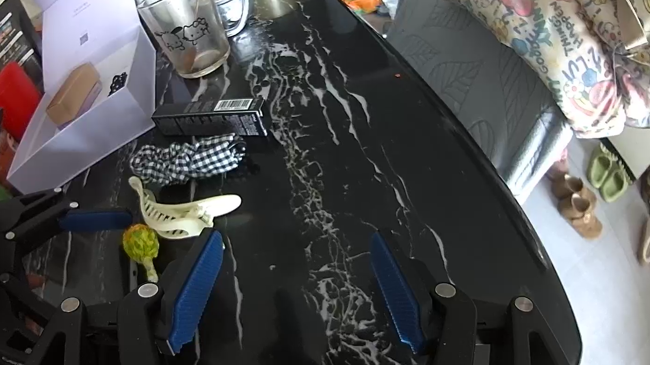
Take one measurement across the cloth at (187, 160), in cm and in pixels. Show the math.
Actual size ≈ 2.7 cm
Edges: (186, 143), (190, 179)
Size in the image = √((190 − 186)² + (179 − 143)²) = 36 px
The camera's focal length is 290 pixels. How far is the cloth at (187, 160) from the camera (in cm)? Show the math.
Distance = focal length × actual size ÷ size in the image = 290 × 2.7 ÷ 36 = 21.8 cm
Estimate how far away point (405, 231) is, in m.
0.156
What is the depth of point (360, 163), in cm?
19.4
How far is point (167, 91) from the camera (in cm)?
32.1
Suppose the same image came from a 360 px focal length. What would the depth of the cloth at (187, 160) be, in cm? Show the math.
Distance = focal length × actual size ÷ size in the image = 360 × 2.7 ÷ 36 = 27.0 cm
